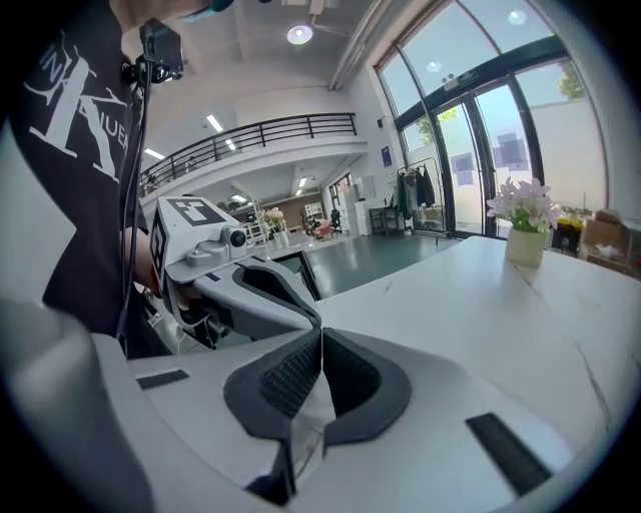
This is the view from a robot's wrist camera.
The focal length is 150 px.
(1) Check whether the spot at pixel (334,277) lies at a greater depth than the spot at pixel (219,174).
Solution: No.
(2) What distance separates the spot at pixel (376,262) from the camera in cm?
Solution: Around 249 cm.
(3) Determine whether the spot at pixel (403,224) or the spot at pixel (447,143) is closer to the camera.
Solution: The spot at pixel (447,143).
